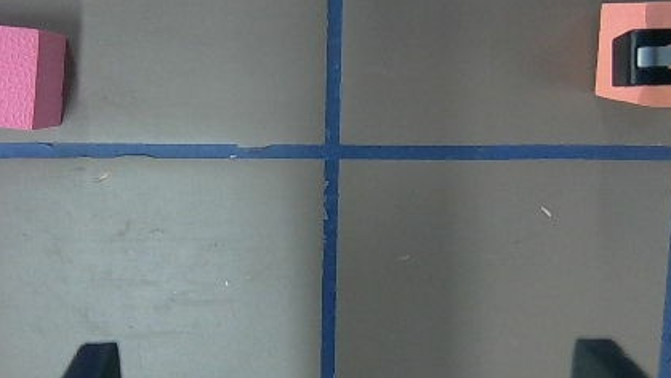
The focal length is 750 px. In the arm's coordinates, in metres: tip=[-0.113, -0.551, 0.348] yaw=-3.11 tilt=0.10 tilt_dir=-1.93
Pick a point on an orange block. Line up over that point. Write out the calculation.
Orange block: pixel (622, 16)
Spot straight below the gripper: (302, 171)
Error right in the picture ~ 0.198 m
Error up in the picture ~ 0.097 m
Picture right, in the arm's axes = (cos(yaw), sin(yaw)) = (cos(-3.11), sin(-3.11)) = (-1.000, -0.032)
Picture up, in the arm's axes = (-sin(yaw), cos(yaw)) = (0.032, -1.000)
Move = error right * picture right + error up * picture up = 0.198 * (-1.000, -0.032) + 0.097 * (0.032, -1.000) = (-0.195, -0.103) m
Goal = tip + move = (-0.113, -0.551) + (-0.195, -0.103) = (-0.308, -0.654) m
Distance to move = sqrt((-0.195)**2 + (-0.103)**2) = 0.221 m
Lined up before moving (within 0.02 m)? 0.221 >= 0.02, so no
